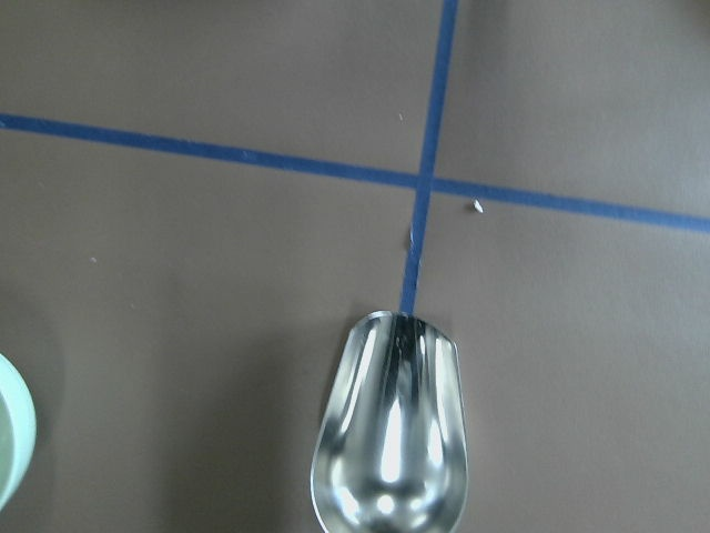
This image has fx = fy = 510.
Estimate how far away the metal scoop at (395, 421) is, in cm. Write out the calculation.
True span ≈ 9.2 cm
Endpoints: (323, 421), (463, 421)
Span in pixels = 463 − 323 = 140 px
Depth = focal length × true span ÷ span in pixels = 510 × 9.2 ÷ 140 = 33.5 cm
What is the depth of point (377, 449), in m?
0.326
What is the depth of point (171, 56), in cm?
34.6
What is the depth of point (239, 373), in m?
0.351
